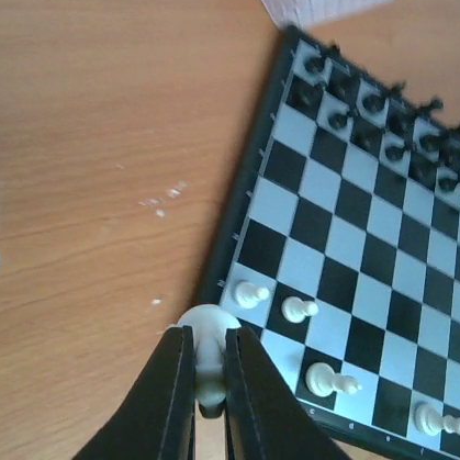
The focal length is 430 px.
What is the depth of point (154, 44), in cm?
30.5
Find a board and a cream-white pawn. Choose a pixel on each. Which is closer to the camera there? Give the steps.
Board: at (341, 226), depth ~ 31.0 cm
Cream-white pawn: at (324, 382), depth ~ 25.8 cm
Comparison: 25.8 < 31.0
Answer: cream-white pawn
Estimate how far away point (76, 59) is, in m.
0.28
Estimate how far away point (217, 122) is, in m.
0.31
